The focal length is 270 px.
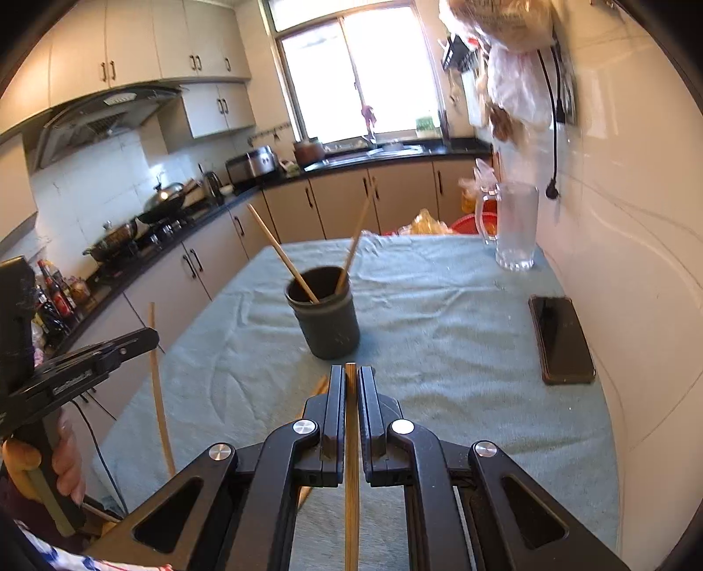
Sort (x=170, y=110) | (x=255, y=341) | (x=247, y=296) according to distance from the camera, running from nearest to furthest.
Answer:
(x=255, y=341)
(x=247, y=296)
(x=170, y=110)

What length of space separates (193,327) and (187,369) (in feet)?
0.410

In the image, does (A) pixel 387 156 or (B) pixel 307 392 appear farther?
(A) pixel 387 156

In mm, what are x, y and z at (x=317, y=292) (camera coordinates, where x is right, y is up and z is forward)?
(-39, 15, 358)

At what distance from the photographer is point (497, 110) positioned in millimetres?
682

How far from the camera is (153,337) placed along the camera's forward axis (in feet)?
0.606

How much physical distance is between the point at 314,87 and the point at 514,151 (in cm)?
169.1

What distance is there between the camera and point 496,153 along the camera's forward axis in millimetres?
1001

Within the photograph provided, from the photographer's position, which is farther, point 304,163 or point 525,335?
point 304,163

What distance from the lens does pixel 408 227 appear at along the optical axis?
0.948 m

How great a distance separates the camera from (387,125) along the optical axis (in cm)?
169.8

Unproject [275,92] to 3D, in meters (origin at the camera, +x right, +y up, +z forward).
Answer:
(-0.561, 1.676, 1.601)

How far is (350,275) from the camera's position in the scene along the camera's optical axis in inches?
20.39

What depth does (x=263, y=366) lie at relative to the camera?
37.0 centimetres

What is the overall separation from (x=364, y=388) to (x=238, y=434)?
26.1 cm

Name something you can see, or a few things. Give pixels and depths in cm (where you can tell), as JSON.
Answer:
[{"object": "clear glass jug", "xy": [513, 226]}, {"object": "dark round utensil holder", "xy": [323, 319], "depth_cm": 31.3}, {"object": "pale green towel", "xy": [440, 316], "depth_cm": 37.8}, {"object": "black phone", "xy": [563, 338], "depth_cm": 27.3}]

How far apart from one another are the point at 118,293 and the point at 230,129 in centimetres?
148.3

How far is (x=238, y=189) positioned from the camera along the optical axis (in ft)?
5.219
